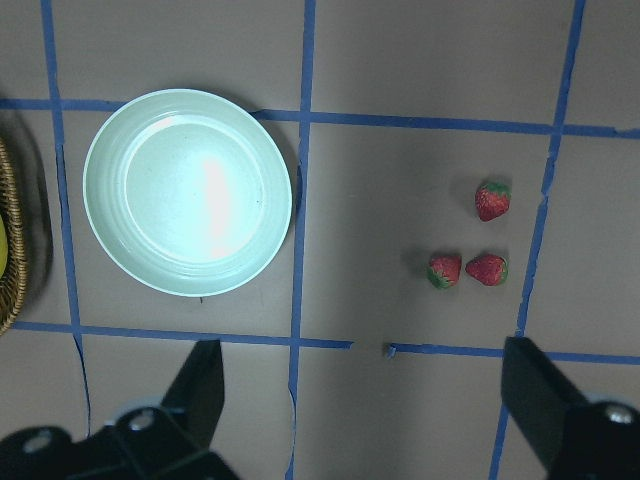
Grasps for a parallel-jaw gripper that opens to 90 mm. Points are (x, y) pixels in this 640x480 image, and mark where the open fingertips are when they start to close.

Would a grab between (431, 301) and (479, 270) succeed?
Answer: No

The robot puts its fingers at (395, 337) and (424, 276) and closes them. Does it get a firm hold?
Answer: No

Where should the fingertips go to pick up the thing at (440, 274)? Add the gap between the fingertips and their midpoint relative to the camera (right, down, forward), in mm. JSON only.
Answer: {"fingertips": [[418, 281], [468, 252]], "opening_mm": 57, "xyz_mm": [116, 30, 468]}

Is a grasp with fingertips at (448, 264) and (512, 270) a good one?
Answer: No

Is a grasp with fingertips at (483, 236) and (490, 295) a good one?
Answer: Yes

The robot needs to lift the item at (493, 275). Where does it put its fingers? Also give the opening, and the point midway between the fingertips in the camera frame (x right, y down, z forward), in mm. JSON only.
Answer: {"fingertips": [[482, 244], [486, 288]], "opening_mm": 47, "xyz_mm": [156, 29, 468]}

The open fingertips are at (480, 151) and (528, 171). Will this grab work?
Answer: No

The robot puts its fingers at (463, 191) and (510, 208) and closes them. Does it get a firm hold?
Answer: Yes

